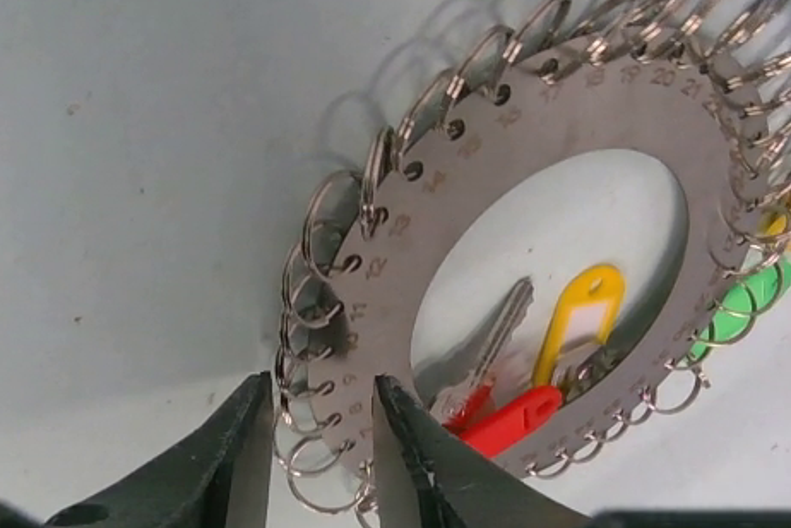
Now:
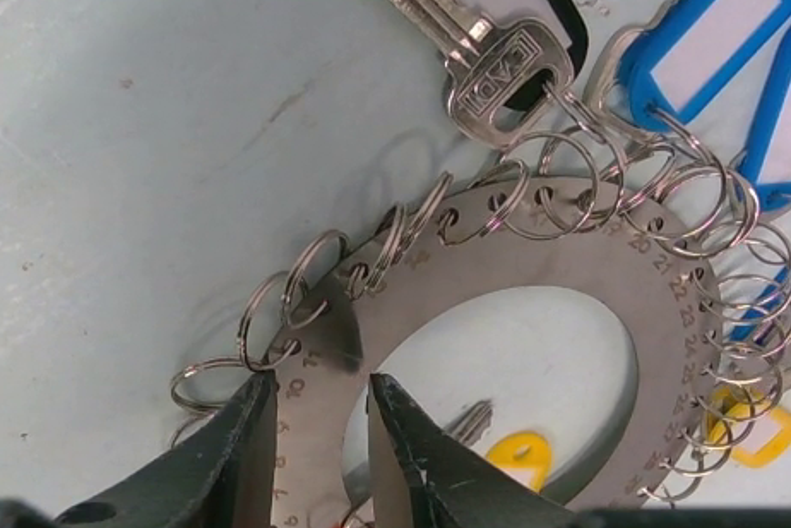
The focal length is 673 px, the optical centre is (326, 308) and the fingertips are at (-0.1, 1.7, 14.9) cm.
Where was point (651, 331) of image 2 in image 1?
[691, 158]
